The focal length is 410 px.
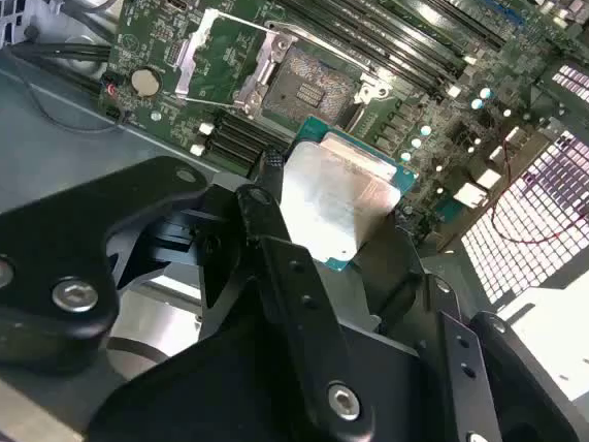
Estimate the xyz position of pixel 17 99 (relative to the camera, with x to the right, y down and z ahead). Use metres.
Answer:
(-0.196, -0.086, 0.289)

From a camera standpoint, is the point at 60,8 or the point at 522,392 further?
the point at 60,8

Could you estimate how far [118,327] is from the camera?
38.3 centimetres

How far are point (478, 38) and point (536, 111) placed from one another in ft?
0.246

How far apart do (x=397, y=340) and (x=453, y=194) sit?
250mm

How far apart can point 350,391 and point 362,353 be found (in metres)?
0.018

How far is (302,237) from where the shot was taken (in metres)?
0.149

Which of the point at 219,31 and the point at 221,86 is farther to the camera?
the point at 221,86

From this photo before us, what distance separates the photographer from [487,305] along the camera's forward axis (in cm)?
28.1

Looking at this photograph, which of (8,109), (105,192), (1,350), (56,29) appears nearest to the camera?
(1,350)

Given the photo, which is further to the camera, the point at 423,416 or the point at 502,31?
the point at 502,31

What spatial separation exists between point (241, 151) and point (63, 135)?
129 millimetres

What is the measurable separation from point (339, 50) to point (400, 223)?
0.624 ft

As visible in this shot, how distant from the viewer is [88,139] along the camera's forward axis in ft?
0.968

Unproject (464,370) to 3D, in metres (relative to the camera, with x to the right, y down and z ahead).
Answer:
(0.035, 0.031, 0.083)

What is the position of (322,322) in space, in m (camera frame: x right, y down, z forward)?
(0.005, 0.019, 0.075)

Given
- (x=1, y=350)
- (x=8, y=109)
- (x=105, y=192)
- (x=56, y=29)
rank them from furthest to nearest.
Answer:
1. (x=56, y=29)
2. (x=8, y=109)
3. (x=105, y=192)
4. (x=1, y=350)

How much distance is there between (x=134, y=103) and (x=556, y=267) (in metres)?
0.318

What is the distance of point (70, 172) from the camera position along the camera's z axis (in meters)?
0.260

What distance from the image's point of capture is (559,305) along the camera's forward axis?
23.6 centimetres

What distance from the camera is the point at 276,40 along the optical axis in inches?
11.23

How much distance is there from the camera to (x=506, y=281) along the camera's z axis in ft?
0.905

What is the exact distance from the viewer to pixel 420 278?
0.120 metres
